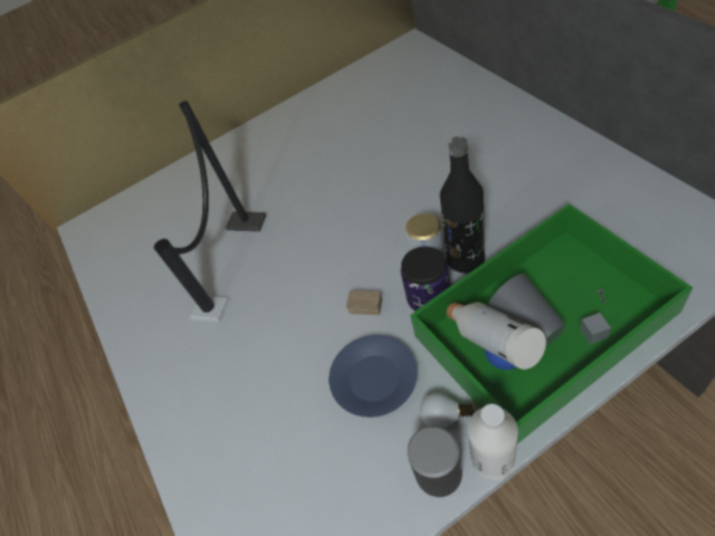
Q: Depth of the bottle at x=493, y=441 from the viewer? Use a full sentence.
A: As far as I can tell, the bottle at x=493, y=441 is 74.6 centimetres from the camera.
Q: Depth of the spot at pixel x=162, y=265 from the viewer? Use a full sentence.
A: As far as I can tell, the spot at pixel x=162, y=265 is 126.4 centimetres from the camera.
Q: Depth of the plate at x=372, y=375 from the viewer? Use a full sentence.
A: As far as I can tell, the plate at x=372, y=375 is 98.8 centimetres from the camera.
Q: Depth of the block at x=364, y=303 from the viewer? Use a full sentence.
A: As far as I can tell, the block at x=364, y=303 is 105.5 centimetres from the camera.
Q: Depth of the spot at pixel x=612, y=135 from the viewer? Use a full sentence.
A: As far as I can tell, the spot at pixel x=612, y=135 is 121.0 centimetres from the camera.
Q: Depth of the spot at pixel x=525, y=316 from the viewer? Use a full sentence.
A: As far as I can tell, the spot at pixel x=525, y=316 is 90.1 centimetres from the camera.
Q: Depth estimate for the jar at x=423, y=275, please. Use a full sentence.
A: The jar at x=423, y=275 sits 96.6 centimetres from the camera.
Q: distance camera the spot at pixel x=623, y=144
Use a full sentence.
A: Relative to the camera, the spot at pixel x=623, y=144 sits at a depth of 119.7 centimetres.
